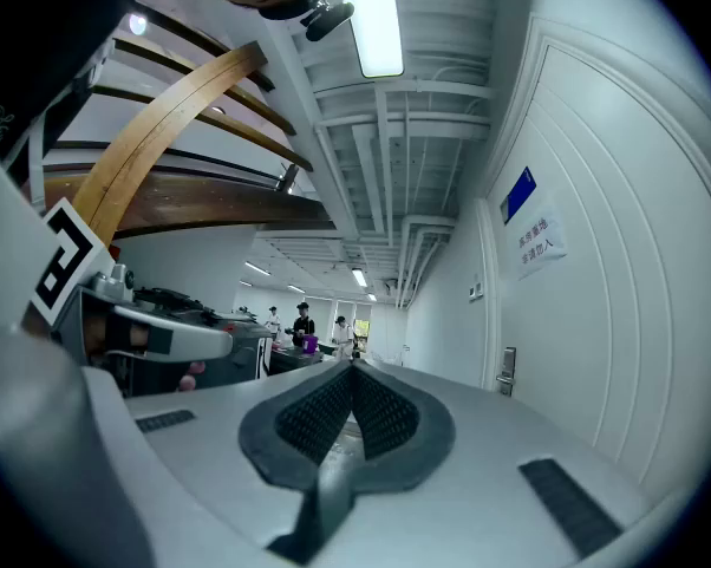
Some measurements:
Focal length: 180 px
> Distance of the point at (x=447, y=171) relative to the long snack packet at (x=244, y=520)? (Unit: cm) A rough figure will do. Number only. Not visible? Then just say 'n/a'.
n/a
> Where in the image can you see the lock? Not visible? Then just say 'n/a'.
(x=508, y=370)
